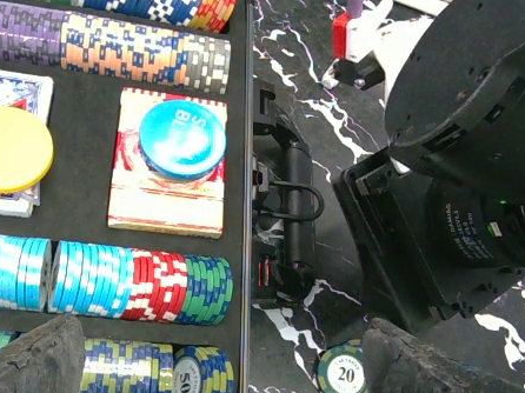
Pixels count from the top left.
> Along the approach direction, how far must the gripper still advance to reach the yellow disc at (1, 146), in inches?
5.4
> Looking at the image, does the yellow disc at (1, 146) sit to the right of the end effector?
nope
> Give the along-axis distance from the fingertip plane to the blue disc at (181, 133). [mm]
162
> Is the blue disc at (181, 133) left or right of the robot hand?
left
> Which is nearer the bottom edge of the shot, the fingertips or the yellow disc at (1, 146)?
the fingertips
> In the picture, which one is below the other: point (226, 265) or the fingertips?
the fingertips
